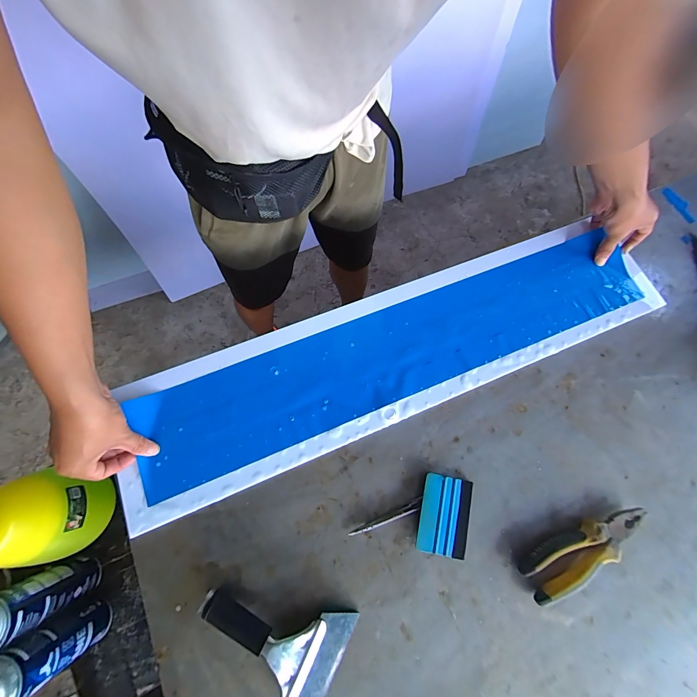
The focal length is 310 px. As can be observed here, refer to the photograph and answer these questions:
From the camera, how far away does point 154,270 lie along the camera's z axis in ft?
4.01

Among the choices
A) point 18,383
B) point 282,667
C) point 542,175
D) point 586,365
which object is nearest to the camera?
point 282,667

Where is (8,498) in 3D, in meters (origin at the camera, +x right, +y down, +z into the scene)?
(-0.451, 0.199, 0.410)

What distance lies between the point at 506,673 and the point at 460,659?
2.18 inches

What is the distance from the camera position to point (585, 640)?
1.300 feet

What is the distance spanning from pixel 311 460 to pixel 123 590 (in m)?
0.42

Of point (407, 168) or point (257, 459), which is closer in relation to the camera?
point (257, 459)

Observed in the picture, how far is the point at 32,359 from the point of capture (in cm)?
29.6

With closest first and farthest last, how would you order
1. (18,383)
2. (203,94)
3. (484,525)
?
(203,94) < (484,525) < (18,383)

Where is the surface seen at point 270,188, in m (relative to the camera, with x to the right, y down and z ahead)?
(-0.109, -0.224, 0.432)

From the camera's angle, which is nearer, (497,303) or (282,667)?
(282,667)

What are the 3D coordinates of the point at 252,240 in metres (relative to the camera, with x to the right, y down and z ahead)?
(-0.179, -0.200, 0.573)

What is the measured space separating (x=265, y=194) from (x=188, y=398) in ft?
1.04

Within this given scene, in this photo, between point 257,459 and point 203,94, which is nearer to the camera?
point 203,94

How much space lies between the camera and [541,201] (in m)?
1.50

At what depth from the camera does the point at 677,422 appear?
478mm

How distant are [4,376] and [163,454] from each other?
50.53 inches

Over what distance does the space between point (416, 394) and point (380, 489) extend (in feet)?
0.47

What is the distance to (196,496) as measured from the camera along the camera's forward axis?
0.41m

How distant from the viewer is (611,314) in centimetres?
52.6

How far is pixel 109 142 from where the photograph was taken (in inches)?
41.10

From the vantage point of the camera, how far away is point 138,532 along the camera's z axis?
397 millimetres

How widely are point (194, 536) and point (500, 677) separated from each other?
1.368ft
